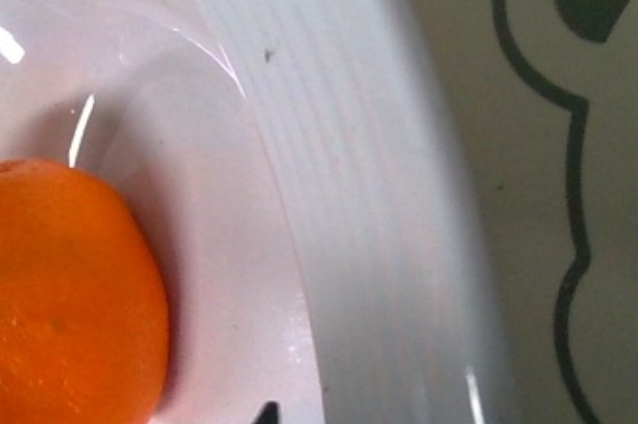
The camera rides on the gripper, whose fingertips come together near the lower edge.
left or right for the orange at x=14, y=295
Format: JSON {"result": "left"}
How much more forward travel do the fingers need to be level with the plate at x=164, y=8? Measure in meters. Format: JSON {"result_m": 0.067}
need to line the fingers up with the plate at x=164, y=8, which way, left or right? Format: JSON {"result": "left"}
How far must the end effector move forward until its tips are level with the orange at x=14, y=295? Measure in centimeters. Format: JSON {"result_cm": 4.6}
